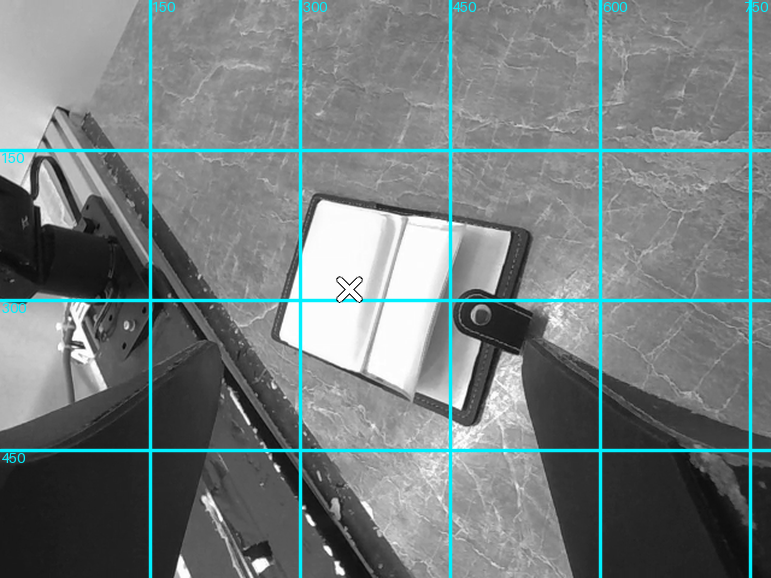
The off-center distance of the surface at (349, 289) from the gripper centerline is 1.5 cm left.
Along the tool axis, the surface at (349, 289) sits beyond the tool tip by 11.9 cm.
